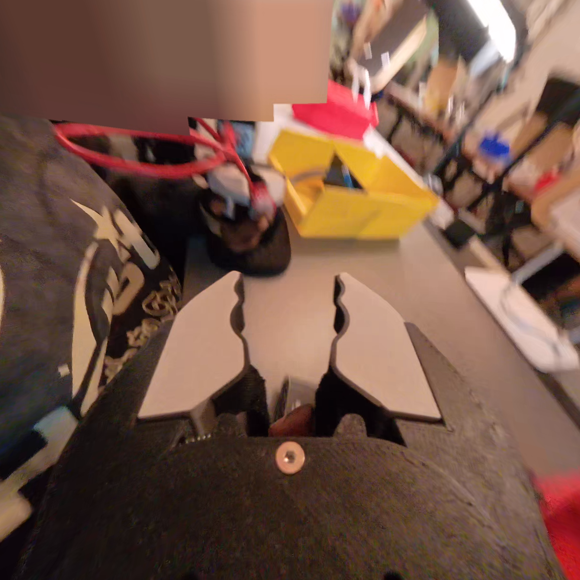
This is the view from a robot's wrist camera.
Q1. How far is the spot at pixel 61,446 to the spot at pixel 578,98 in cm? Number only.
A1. 196

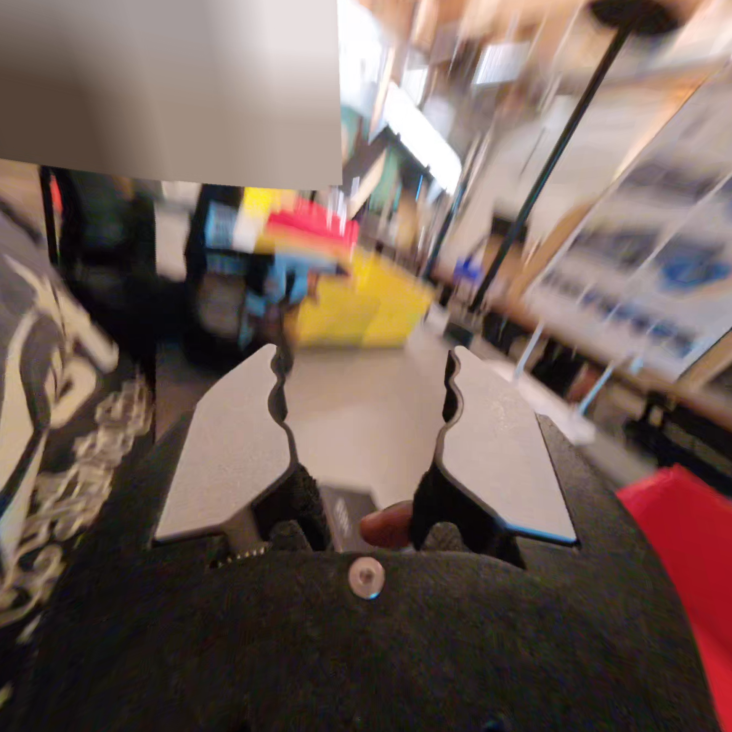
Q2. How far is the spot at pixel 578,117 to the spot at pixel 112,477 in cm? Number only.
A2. 205

